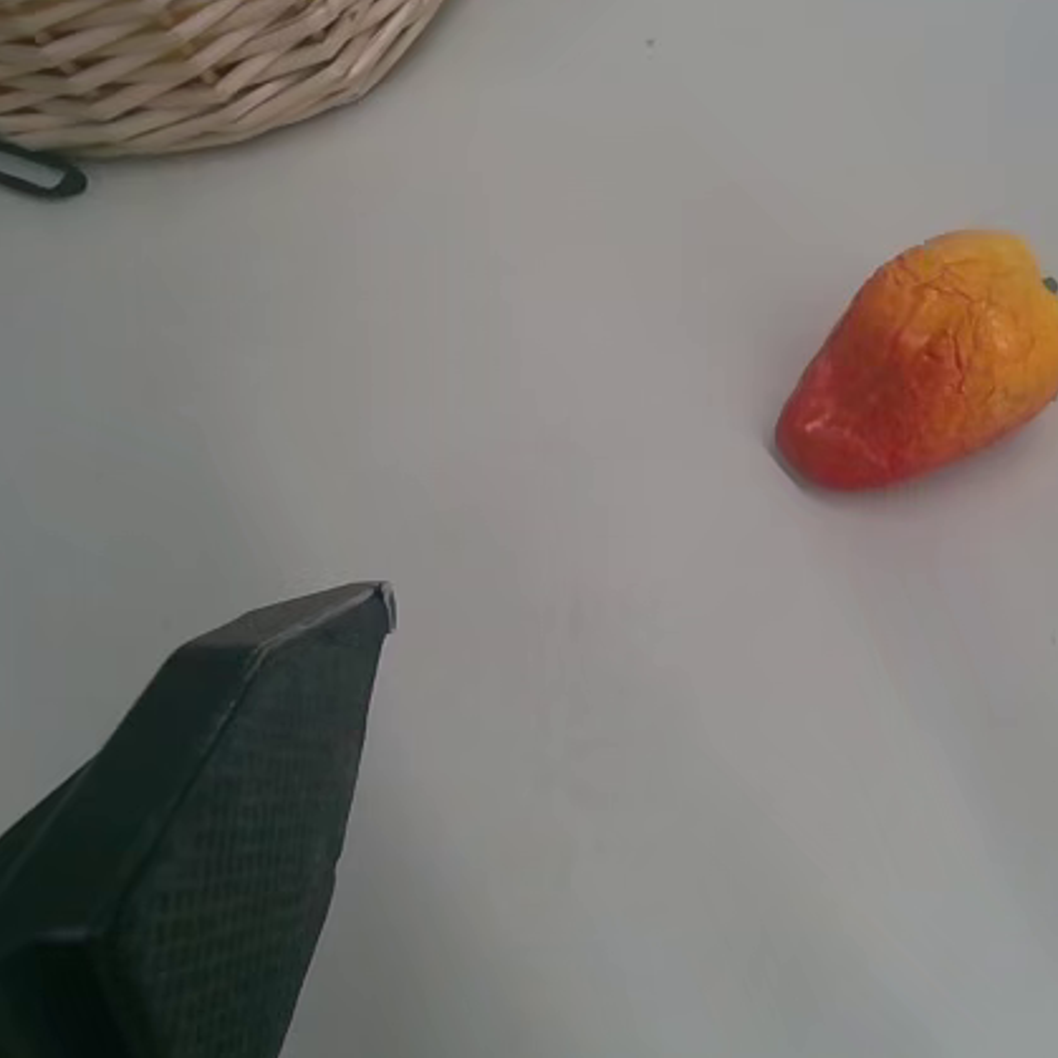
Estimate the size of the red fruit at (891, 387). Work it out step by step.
True span ≈ 7.1 cm
Edges: (785, 460), (1050, 280)
Apparent span = √((1050 − 785)² + (460 − 280)²) = 320 px
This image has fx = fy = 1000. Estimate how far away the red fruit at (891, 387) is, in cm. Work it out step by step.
Distance from the camera = focal length × true span ÷ apparent span = 1000 × 7.1 ÷ 320 = 22.2 cm
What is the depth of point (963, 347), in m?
0.210
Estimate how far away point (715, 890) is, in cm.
20.6
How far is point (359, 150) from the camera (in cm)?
30.4
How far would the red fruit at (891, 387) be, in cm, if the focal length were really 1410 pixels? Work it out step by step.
Distance from the camera = focal length × true span ÷ apparent span = 1410 × 7.1 ÷ 320 = 31.3 cm
